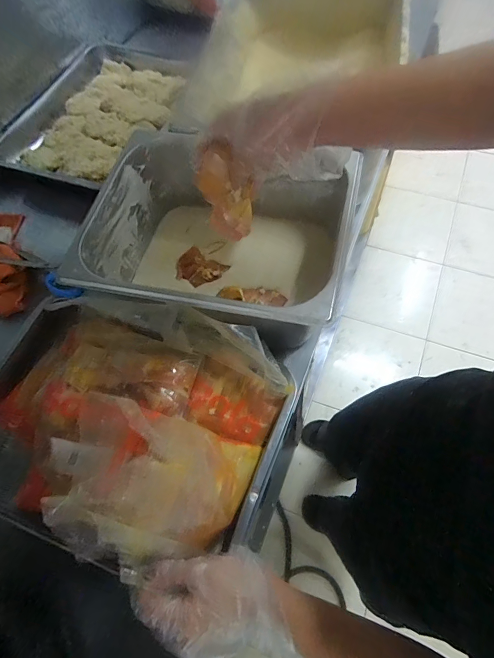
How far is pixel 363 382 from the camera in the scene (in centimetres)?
130.4

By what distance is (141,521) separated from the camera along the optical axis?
30.7 centimetres

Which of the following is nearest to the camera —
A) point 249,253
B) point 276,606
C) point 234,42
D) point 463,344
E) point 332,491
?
point 276,606

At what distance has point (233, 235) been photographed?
16.88 inches

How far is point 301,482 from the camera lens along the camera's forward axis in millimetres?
1132

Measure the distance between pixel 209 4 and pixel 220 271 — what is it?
761mm

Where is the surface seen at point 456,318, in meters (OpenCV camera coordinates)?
(0.851, -0.036, 1.362)

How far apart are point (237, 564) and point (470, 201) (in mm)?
1747

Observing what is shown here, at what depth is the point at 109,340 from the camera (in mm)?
488

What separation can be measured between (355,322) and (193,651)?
1227 mm

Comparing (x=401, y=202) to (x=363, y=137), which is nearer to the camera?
(x=363, y=137)

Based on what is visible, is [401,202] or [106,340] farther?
[401,202]

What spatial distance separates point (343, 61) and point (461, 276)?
3.329 ft

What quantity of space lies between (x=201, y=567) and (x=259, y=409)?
0.18 meters

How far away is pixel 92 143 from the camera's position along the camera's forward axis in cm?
68.0

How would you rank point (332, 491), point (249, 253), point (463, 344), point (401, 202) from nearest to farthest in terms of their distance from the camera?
point (249, 253)
point (332, 491)
point (463, 344)
point (401, 202)

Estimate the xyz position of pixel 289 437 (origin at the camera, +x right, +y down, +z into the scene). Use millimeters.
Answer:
(138, 350, 1068)

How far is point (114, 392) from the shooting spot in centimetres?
43.2

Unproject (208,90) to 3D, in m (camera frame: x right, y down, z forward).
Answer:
(-0.061, -0.399, 0.643)

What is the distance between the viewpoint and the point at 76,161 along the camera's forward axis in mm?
666

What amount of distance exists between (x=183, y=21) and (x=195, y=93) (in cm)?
44.2

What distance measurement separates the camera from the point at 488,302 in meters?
1.37

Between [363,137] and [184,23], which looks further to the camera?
[184,23]
